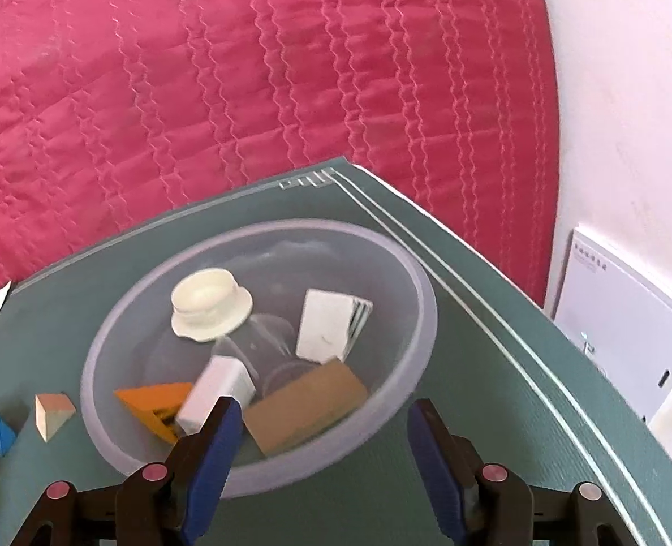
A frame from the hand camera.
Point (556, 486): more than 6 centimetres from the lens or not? Yes
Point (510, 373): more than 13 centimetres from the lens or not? Yes
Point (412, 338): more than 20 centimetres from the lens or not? No
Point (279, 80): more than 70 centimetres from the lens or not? No
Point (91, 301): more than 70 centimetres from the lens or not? No
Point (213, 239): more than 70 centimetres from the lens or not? No
